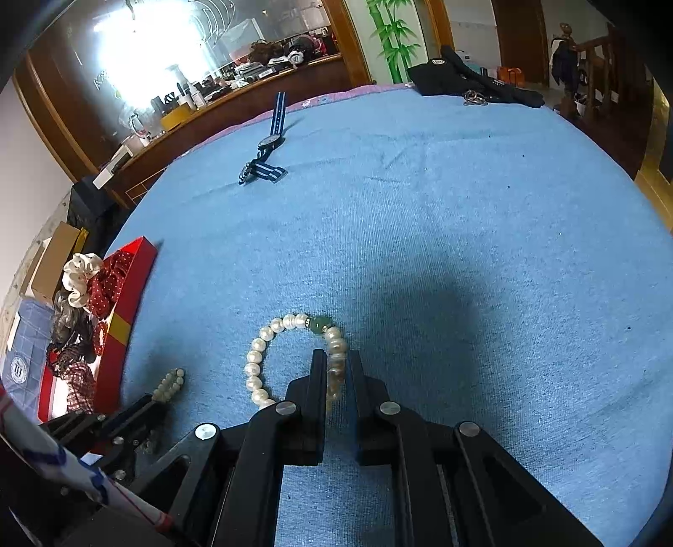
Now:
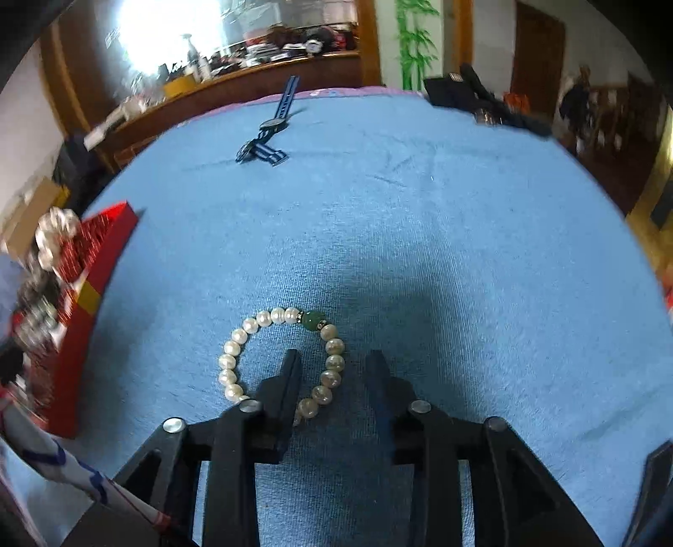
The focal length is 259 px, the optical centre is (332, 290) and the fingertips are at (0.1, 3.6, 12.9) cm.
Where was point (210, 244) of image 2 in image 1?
[224, 265]
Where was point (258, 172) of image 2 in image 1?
[261, 191]
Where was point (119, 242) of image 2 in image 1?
[141, 275]
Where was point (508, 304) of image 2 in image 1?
[510, 284]
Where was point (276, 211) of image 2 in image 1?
[280, 226]
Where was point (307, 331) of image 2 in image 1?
[315, 335]
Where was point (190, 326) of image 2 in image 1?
[213, 342]
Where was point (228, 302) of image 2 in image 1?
[245, 316]
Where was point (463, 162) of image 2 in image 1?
[456, 148]
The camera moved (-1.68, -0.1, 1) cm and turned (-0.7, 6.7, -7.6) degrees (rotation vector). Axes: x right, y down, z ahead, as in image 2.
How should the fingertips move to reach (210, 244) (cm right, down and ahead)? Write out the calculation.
Same point in image 1: (224, 265)
Lens distortion: too large to triangulate
Depth by eye ≈ 19.5 cm
Right of the camera ≈ -10.0 cm
Down from the camera ≈ -3.8 cm
From the fingertips = (right, down, depth) - fingertips = (-10.0, -3.8, 19.5) - (0.1, 3.6, 12.9) = (-10.1, -7.4, 6.6) cm
Between the fingers? no
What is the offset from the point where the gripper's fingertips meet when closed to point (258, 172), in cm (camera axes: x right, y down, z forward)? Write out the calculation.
Same point in image 1: (261, 191)
Lens distortion: too large to triangulate
Depth by eye ≈ 25.1 cm
Right of the camera ≈ -8.0 cm
Down from the camera ≈ -12.8 cm
From the fingertips = (right, down, depth) - fingertips = (-8.0, -12.8, 25.1) - (0.1, 3.6, 12.9) = (-8.1, -16.4, 12.2) cm
Between the fingers? no
